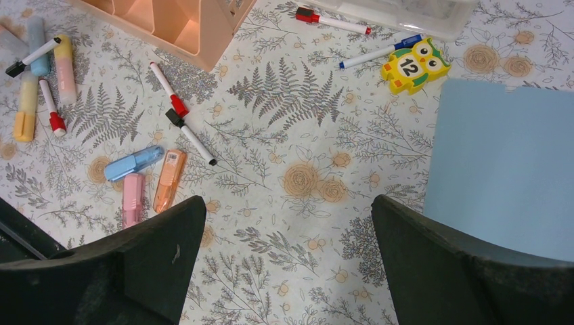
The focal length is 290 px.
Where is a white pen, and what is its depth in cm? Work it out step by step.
Pixel: (407, 43)
Edges: (339, 66), (421, 38)
Span in pixels = √((421 − 339)² + (66 − 38)²) = 87 px
Actual span ≈ 10.5 cm
Depth = focal length × actual span / span in pixels = 290 × 10.5 / 87 = 35.0 cm
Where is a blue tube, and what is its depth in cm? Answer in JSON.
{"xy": [36, 37], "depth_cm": 48.8}
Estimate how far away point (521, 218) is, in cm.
30.9
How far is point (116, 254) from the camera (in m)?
0.077
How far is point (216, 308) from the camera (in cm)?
34.6
